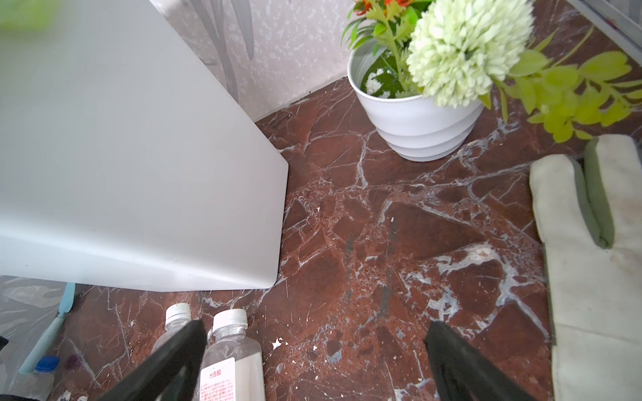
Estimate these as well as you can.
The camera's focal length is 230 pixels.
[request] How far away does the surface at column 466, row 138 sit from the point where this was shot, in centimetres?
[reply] 26.0 cm
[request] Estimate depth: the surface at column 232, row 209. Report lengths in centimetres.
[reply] 24.7 cm
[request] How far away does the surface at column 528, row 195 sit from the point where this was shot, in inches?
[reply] 8.3 in
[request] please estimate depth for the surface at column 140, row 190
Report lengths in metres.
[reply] 0.166 m
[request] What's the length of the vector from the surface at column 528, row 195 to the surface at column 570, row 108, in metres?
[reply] 0.095 m
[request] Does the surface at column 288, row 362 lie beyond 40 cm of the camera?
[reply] no
